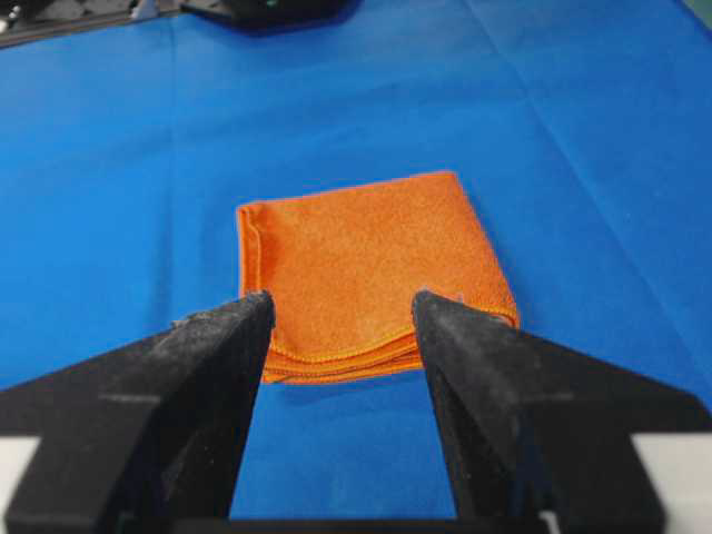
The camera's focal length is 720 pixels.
Q1. Relative to the camera, is point (276,132) farther off than point (209,282)?
A1. yes

Q2. Which one is more in the foreground, point (441,33) or point (343,284)?
A2. point (343,284)

Q3. How far apart, point to point, are point (276,132) and point (441,33) in inches?
A3. approximately 9 in

Q4. Need to know the nearer one: point (124,433) or point (316,378).
A4. point (124,433)

Q5. Give me the range from the camera to point (82,496). [inches]
A5. approximately 3 in

Q6. what is distance between point (209,282) and point (124,433)
[inches]
A6. approximately 15 in

Q7. Say how far point (343,284) is from point (82,496). [inches]
A7. approximately 14 in

